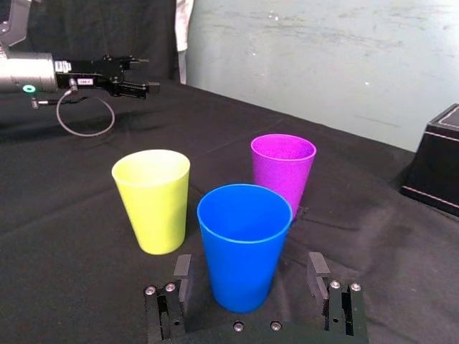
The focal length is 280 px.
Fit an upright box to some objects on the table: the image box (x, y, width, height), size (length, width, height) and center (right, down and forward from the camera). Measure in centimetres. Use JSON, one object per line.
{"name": "blue cup", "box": [197, 184, 96, 129], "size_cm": [6.6, 6.3, 7.9], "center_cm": [1.0, 5.9, 21.3]}

